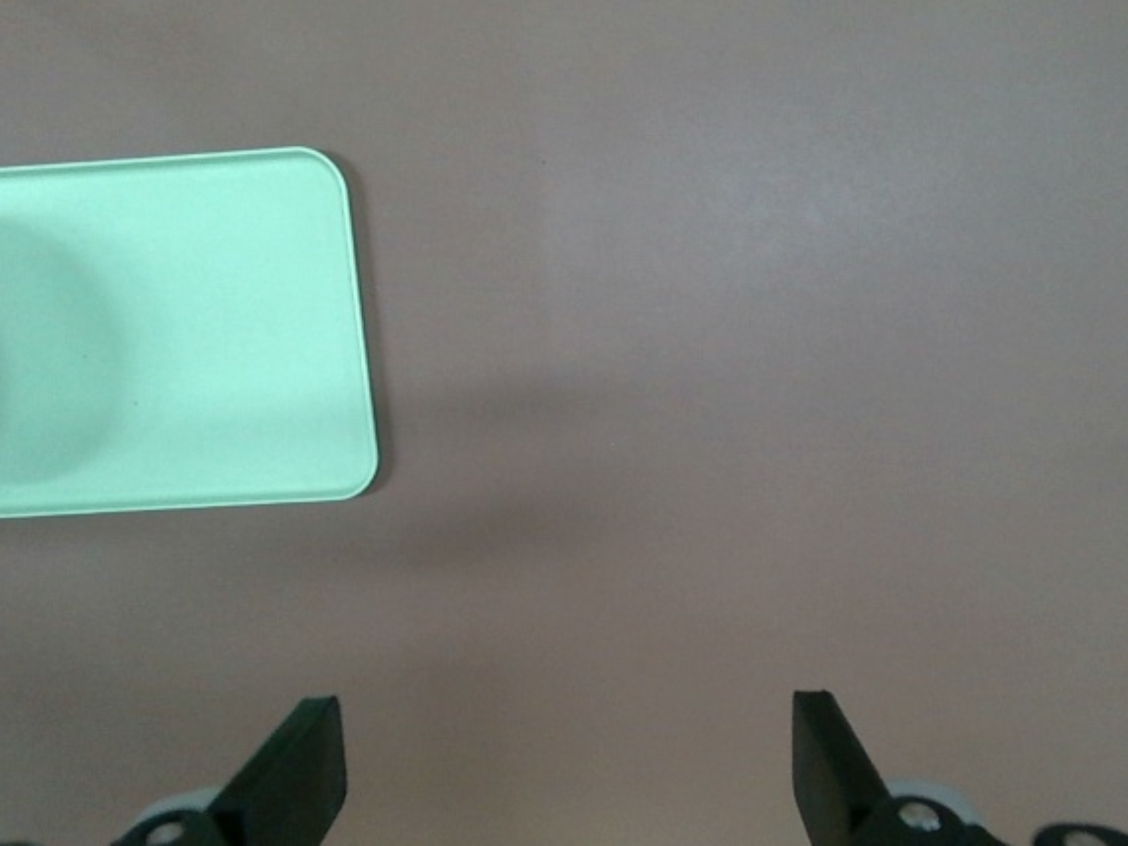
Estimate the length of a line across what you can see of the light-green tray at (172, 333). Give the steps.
True size ≈ 26.7 cm
Edge pixels: (162, 159), (180, 506)
Apparent size = √((180 − 162)² + (506 − 159)²) = 347 px
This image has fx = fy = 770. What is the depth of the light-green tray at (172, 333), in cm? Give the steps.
Depth = focal length × true size / apparent size = 770 × 26.7 / 347 = 59.2 cm
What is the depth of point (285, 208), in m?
0.57
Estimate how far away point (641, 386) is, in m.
0.58
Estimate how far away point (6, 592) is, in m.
0.63
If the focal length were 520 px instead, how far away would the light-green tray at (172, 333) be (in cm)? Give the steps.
Depth = focal length × true size / apparent size = 520 × 26.7 / 347 = 40.0 cm
